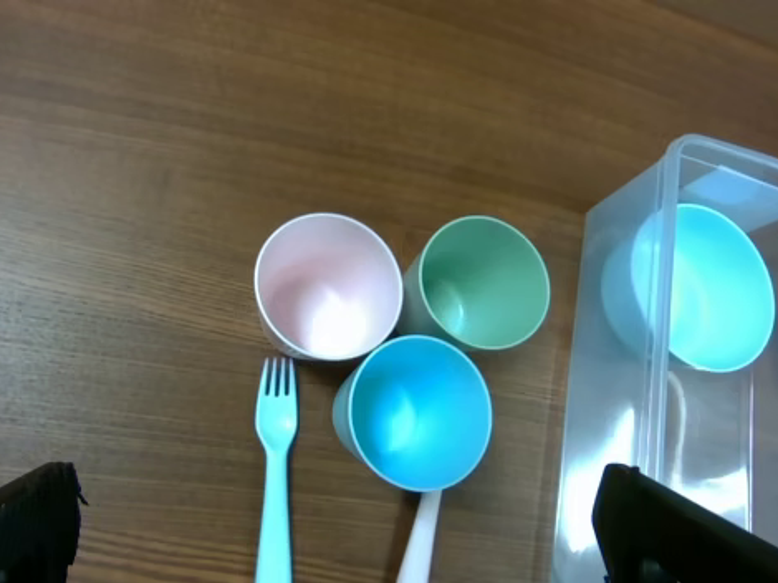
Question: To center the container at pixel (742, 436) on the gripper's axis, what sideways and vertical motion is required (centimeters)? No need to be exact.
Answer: 31 centimeters to the right, 20 centimeters down

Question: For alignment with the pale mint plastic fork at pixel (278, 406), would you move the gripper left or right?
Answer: left

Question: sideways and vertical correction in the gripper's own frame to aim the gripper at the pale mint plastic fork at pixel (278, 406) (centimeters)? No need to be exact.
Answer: 4 centimeters to the left, 13 centimeters down

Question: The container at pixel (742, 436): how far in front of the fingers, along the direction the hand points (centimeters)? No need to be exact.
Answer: about 25 centimeters

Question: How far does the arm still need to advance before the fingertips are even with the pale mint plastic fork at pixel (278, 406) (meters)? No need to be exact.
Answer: about 0.19 meters

